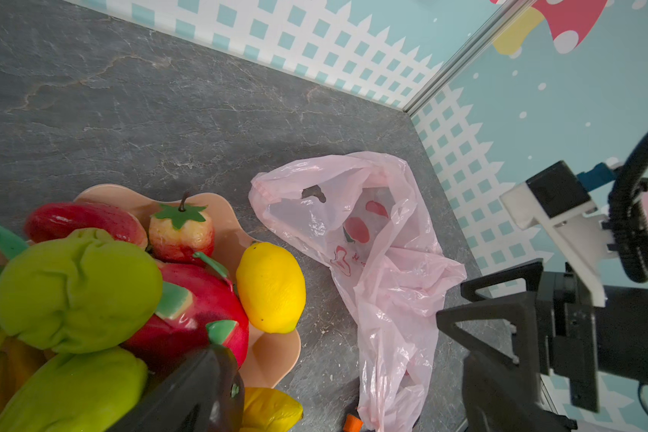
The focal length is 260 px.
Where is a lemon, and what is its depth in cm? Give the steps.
Location: (270, 279)
Edge pixels: (237, 287), (305, 287)
Apparent span = 305 − 237 = 68 px
Physical span ≈ 6.4 cm
Distance from the camera = focal length × physical span ÷ apparent span = 260 × 6.4 ÷ 68 = 24.5 cm
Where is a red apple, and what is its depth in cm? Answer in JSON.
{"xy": [181, 226], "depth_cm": 24.0}
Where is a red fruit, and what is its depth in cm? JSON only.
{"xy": [51, 223], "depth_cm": 18.2}
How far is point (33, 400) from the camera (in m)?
0.134
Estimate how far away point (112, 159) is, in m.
0.302
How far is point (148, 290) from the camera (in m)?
0.156
